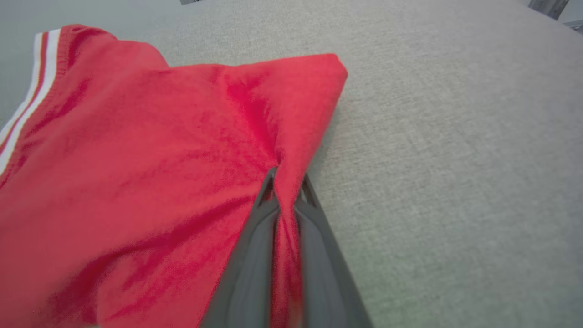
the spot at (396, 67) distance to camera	6.0 inches
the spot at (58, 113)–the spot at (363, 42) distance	9.2 inches
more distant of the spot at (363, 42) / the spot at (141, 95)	the spot at (363, 42)
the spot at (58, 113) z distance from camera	6.1 inches
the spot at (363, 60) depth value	6.4 inches
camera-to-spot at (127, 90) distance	5.8 inches
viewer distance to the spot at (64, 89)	6.2 inches
